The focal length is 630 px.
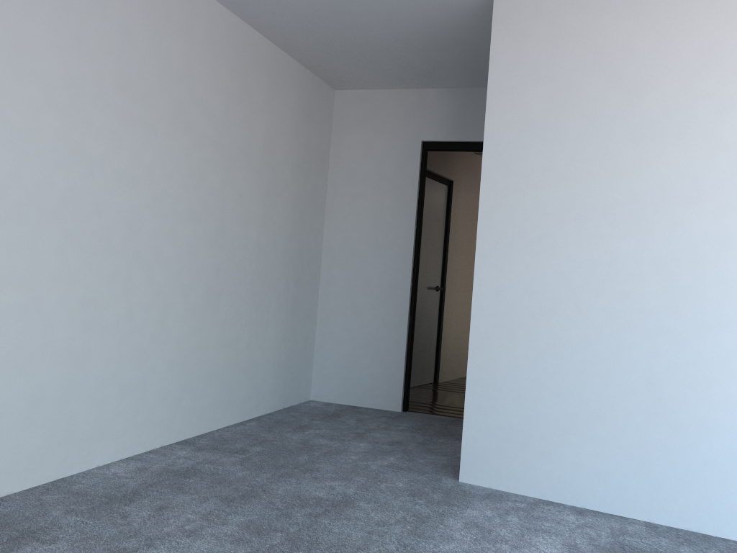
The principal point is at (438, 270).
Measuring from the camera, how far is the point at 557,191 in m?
3.06

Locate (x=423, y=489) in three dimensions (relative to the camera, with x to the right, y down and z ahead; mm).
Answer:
(-71, 1042, 3013)

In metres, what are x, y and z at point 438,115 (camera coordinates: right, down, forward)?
(0.01, -1.19, 4.87)

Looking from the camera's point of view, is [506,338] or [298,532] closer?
[298,532]

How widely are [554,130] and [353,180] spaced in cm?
232

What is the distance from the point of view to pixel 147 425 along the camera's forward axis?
3284mm

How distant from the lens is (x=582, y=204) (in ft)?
9.84

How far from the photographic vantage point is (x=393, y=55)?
4252mm

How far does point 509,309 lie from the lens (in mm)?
3122

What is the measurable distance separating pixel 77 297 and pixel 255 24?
6.66ft

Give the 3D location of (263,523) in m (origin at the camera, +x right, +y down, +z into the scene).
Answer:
(-0.67, 0.98, 2.45)

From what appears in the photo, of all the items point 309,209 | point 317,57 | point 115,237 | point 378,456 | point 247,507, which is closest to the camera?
point 247,507

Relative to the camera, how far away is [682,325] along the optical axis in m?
2.78

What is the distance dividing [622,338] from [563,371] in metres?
0.32

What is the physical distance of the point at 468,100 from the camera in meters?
4.81

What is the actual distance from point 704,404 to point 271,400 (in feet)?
9.60

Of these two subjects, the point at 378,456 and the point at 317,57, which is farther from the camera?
the point at 317,57

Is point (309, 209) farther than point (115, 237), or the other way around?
point (309, 209)

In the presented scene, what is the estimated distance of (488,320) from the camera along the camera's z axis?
316 cm

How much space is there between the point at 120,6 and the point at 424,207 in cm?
351

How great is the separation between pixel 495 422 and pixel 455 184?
3.86m

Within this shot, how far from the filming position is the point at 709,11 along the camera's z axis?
9.23 feet

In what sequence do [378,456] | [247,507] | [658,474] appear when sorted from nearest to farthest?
[247,507]
[658,474]
[378,456]
